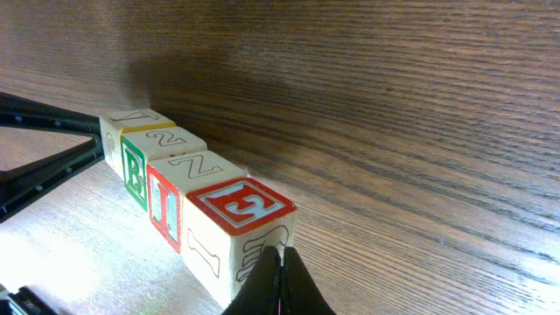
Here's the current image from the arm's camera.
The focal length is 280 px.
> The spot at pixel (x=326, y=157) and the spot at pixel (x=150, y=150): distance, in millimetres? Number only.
78
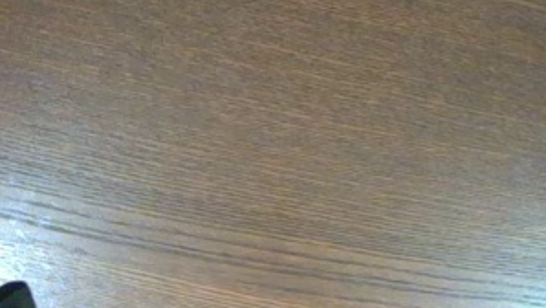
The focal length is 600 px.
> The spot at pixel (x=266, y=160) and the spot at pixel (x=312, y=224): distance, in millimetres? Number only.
41
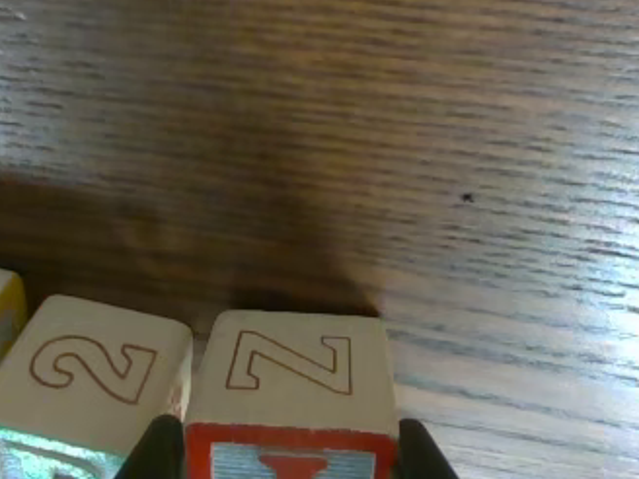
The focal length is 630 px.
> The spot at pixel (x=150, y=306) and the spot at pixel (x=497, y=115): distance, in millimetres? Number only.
72
